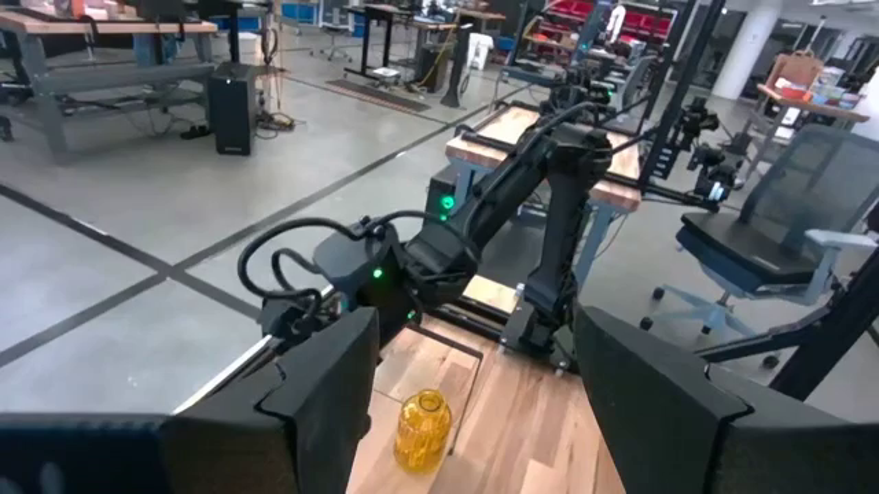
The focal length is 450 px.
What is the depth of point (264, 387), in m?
0.07
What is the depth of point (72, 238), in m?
2.25
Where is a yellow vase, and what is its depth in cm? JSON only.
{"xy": [426, 413], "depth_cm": 50.0}
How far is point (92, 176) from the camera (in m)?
2.82
